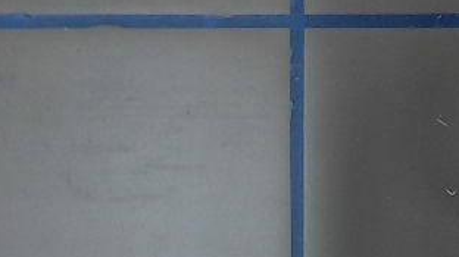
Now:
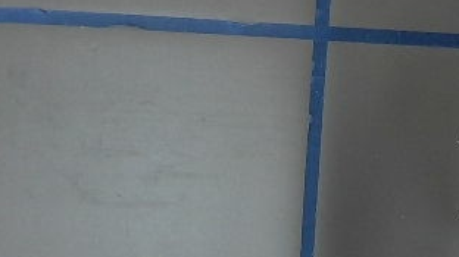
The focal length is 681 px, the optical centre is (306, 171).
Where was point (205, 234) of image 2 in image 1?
[196, 224]
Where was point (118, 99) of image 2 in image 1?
[104, 96]
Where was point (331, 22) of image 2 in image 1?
[306, 10]
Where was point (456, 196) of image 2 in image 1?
[440, 173]
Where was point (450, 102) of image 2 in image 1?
[429, 81]
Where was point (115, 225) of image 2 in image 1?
[109, 219]
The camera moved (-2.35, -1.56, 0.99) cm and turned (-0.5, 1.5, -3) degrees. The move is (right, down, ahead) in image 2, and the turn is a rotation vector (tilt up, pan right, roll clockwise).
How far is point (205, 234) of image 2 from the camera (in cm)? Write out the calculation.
Match in image 1: (196, 224)
Lens distortion: small
Corrected for the turn = (196, 224) rotated by (0.5, -1.5, 3) degrees = (175, 212)
Disparity in x = 175 - 205 = -30 px
Pixels from centre = 175 - 306 = -131 px
Depth = (focal length * move right - pixels from centre * move ahead) / disparity = (681 * (-2.35) - (-131) * 0.99) / (-30) = (-1600.35 - (-129.69)) / (-30) = -1470.66 / (-30) = 49.0 cm
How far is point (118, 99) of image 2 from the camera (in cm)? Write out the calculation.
Match in image 1: (104, 96)
Lens distortion: small
Corrected for the turn = (104, 96) rotated by (0.5, -1.5, 3) degrees = (89, 78)
Disparity in x = 89 - 118 = -29 px
Pixels from centre = 89 - 306 = -217 px
Depth = (focal length * move right - pixels from centre * move ahead) / disparity = (681 * (-2.35) - (-217) * 0.99) / (-29) = (-1600.35 - (-214.83)) / (-29) = -1385.52 / (-29) = 47.8 cm
